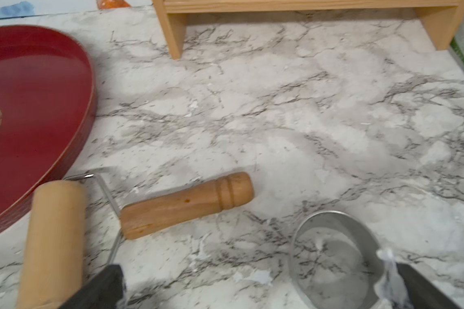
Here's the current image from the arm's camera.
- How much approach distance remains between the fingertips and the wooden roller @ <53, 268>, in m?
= 0.073
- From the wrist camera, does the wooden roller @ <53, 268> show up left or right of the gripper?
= left
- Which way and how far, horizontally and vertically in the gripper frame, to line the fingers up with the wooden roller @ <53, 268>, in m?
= 0.146 to the left; 0.090 down
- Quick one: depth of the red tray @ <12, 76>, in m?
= 0.360
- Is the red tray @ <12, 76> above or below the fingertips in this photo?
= above
